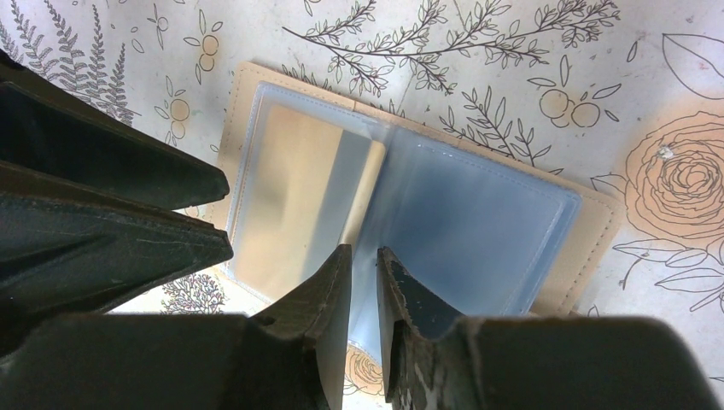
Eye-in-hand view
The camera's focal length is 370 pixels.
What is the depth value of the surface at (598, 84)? ~11.8 cm.
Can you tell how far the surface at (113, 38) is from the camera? ~19.3 cm.
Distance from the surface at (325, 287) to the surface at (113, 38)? ~19.0 cm.
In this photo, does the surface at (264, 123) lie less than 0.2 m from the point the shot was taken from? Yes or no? Yes.
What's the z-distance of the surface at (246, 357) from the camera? ~3.5 cm.
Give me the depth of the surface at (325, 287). ~9.8 cm.
